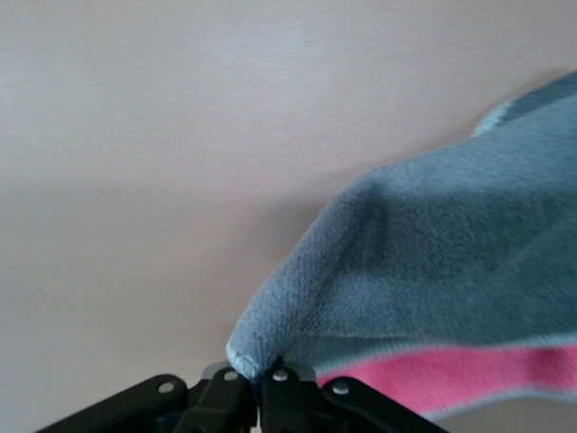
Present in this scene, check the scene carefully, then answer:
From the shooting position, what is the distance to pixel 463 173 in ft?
0.50

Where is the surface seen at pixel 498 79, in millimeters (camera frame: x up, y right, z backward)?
(58, 89, -153)

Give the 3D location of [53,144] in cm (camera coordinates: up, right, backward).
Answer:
(4.0, -13.1, -20.5)

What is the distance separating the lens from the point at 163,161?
192 mm

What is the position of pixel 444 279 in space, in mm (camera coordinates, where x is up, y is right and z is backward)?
(-27, 68, -158)

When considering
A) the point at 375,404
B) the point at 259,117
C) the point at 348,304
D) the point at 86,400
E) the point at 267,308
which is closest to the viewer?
the point at 375,404

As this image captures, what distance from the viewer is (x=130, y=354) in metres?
0.22

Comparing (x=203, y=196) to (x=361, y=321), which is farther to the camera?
(x=203, y=196)

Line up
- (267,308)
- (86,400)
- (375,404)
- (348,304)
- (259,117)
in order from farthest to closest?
(86,400), (259,117), (348,304), (267,308), (375,404)

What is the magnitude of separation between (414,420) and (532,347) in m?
0.10

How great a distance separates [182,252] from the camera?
0.655 ft

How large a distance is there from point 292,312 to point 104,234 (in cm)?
13.2

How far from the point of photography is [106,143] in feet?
0.65

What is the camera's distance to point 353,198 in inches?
6.07

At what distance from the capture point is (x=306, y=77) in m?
0.17

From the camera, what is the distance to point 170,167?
19.2 centimetres

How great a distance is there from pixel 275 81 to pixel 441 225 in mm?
100

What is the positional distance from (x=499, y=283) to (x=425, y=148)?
6.6 centimetres

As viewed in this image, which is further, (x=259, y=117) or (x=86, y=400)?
(x=86, y=400)

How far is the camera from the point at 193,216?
19.4 centimetres

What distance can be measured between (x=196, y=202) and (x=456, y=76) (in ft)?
0.45

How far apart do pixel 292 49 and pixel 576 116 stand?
4.80 inches
